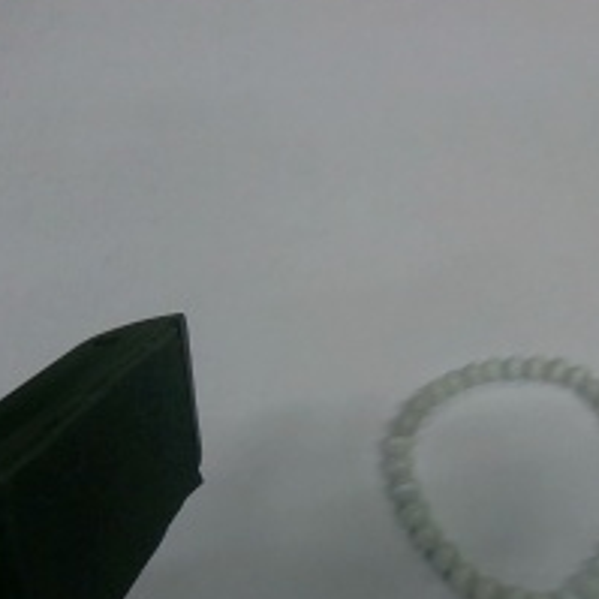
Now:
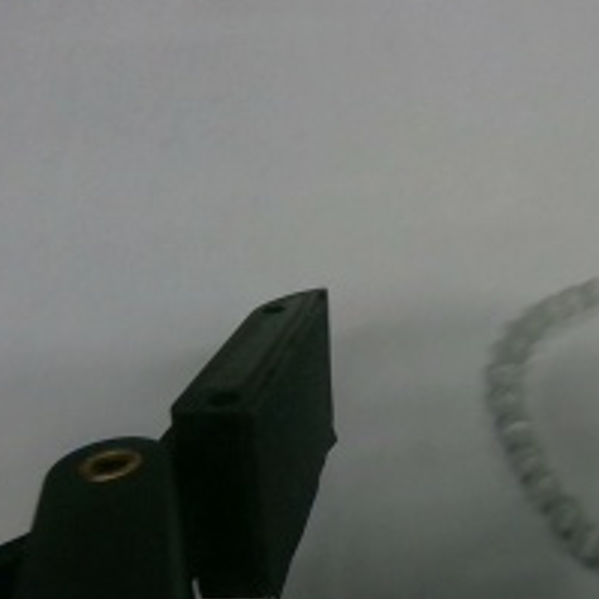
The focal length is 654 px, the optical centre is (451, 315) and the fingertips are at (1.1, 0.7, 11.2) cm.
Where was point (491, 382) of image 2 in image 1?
[385, 453]
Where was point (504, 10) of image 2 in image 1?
[399, 133]
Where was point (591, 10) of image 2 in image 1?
[473, 133]
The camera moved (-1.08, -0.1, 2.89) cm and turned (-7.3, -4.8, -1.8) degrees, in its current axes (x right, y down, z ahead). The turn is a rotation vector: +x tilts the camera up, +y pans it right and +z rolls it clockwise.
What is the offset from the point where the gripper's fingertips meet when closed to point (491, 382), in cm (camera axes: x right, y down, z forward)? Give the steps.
Same point in image 1: (385, 453)
Lens distortion: small
Without the rotation = (385, 453) rotated by (7.3, 4.8, 1.8) degrees = (438, 366)
Shift in x = 438 − 491 = -53 px
Pixels from centre = 438 − 451 = -13 px
Depth = (focal length × move right − pixels from centre × move ahead) ÷ shift = (654 × (-1.08) − (-13) × 2.89) ÷ (-53) = (-706.32 − (-37.57)) ÷ (-53) = -668.75 ÷ (-53) = 12.6 cm
Right of the camera = (x − centre x) × depth ÷ focal length = (491 − 451) × 12.6 ÷ 654 = 0.8 cm
Down from the camera = (y − centre y) × depth ÷ focal length = (382 − 315) × 12.6 ÷ 654 = 1.3 cm
Offset = (right, down, depth) − fingertips = (0.8, 1.3, 12.6) − (1.1, 0.7, 11.2) = (-0.3, 0.6, 1.4) cm
Would the fingertips close on that exact spot? maybe
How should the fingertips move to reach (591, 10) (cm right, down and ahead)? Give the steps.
Same point in image 1: (473, 133)
Lens distortion: small
Without the rotation = (473, 133) rotated by (7.3, 4.8, 1.8) degrees = (538, 39)
Shift in x = 538 − 591 = -53 px
Pixels from centre = 538 − 451 = 87 px
Depth = (focal length × move right − pixels from centre × move ahead) ÷ shift = (654 × (-1.08) − 87 × 2.89) ÷ (-53) = (-706.32 − 251.43) ÷ (-53) = -957.75 ÷ (-53) = 18.1 cm
Right of the camera = (x − centre x) × depth ÷ focal length = (591 − 451) × 18.1 ÷ 654 = 3.9 cm
Down from the camera = (y − centre y) × depth ÷ focal length = (10 − 315) × 18.1 ÷ 654 = -8.4 cm
Offset = (right, down, depth) − fingertips = (3.9, -8.4, 18.1) − (1.1, 0.7, 11.2) = (2.8, -9.1, 6.9) cm
Would the fingertips close on that exact spot? no
